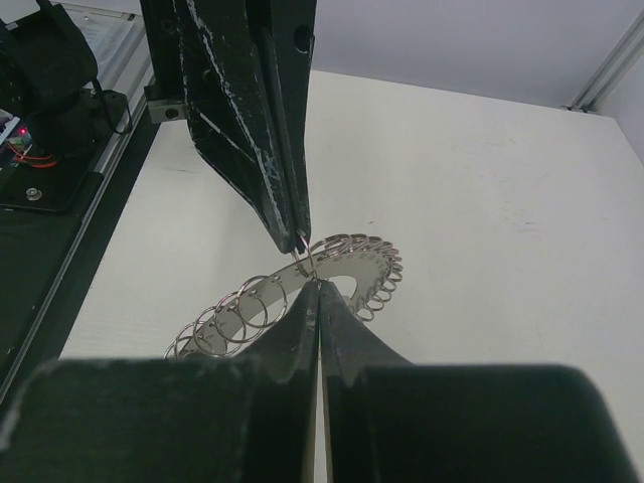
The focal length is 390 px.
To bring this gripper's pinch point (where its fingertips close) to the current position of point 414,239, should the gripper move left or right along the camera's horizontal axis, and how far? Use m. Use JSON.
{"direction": "right", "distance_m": 0.105}

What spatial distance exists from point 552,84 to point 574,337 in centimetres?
50.7

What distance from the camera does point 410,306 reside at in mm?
398

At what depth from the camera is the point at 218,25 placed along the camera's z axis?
0.438 ft

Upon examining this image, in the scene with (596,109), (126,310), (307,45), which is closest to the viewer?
(307,45)

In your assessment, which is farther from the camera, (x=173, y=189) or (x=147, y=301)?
(x=173, y=189)

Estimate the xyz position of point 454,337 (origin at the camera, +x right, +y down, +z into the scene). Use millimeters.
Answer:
(129, 89, 385)

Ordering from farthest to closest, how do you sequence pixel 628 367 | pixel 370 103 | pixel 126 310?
pixel 370 103 > pixel 628 367 > pixel 126 310

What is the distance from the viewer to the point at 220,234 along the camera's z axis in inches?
16.36

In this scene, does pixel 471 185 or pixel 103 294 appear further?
pixel 471 185

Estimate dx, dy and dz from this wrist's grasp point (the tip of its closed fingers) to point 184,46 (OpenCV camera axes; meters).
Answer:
(-0.053, -0.096, 0.003)

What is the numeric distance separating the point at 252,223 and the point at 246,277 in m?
0.067

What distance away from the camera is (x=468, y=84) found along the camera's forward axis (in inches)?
27.88

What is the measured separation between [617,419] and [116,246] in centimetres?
50.8

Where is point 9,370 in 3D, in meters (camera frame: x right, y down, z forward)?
(-0.255, 0.101, 0.316)

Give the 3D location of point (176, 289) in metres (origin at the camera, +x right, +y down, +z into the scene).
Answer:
(-0.140, 0.041, 0.374)

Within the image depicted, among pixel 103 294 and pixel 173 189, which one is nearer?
pixel 103 294

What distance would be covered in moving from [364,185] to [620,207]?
1.159ft

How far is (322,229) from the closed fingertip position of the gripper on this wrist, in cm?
29.0

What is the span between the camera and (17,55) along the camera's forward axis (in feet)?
1.061

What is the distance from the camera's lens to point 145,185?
43.9cm

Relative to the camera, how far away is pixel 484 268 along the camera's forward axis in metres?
0.438

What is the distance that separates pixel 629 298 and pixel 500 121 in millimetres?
309

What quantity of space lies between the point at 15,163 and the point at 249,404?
1.711 feet

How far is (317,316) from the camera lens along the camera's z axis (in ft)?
0.361

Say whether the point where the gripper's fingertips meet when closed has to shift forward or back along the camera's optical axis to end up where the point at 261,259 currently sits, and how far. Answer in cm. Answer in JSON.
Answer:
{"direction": "forward", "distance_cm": 25.5}

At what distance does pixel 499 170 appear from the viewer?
0.536m
